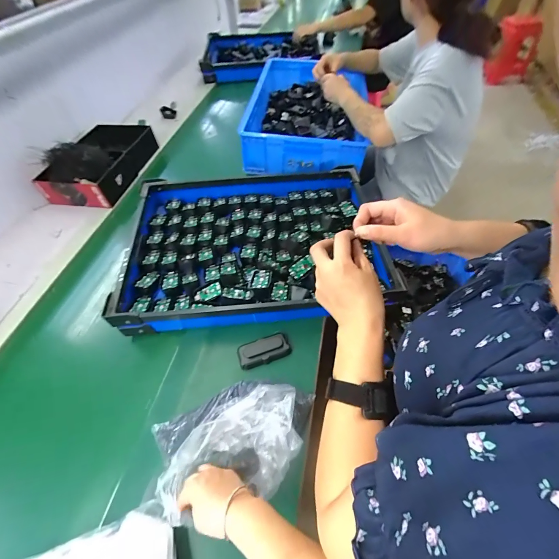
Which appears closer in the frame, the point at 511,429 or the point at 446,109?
the point at 511,429

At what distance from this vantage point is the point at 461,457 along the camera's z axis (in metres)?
0.141

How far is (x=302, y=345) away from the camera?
2.193 ft

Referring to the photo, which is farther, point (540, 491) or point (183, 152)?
point (183, 152)

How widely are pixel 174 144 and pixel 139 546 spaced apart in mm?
1197

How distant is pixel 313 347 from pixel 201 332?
0.262 m

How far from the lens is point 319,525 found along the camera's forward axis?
0.259 m

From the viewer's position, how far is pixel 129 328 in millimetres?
622

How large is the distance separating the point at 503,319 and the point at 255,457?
1.453ft

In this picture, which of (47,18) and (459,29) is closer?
(459,29)

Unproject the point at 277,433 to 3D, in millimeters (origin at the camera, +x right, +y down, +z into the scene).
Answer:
(-3, 247, 474)

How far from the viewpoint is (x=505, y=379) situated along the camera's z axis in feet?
0.501

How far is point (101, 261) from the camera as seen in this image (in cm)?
81.1

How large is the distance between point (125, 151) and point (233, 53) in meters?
1.018

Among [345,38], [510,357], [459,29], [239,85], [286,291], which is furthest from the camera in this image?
[345,38]

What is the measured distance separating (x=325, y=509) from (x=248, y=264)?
0.544m

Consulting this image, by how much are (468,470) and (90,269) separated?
0.907 metres

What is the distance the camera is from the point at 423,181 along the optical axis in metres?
1.071

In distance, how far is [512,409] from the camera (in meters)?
0.136

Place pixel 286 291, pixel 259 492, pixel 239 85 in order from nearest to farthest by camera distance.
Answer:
pixel 259 492, pixel 286 291, pixel 239 85

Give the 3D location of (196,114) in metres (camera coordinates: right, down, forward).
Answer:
(-0.362, -0.716, 1.287)

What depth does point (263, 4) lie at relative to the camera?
79.70 inches

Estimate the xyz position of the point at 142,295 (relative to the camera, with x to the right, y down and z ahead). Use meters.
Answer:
(-0.317, 0.038, 0.685)
